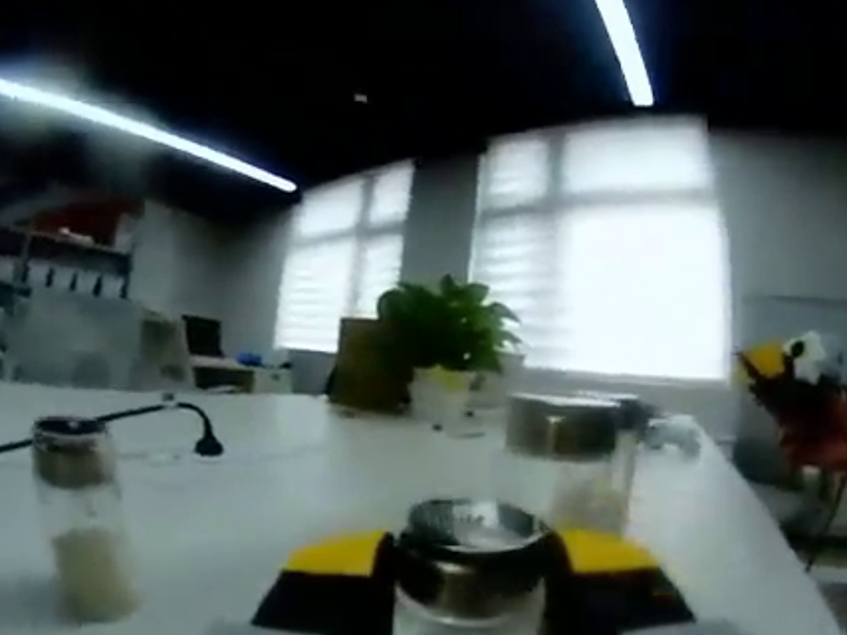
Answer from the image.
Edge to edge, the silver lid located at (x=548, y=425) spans 2.7 cm.
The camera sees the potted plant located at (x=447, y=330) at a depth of 103.0 cm.
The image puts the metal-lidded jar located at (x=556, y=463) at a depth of 17.5 cm.
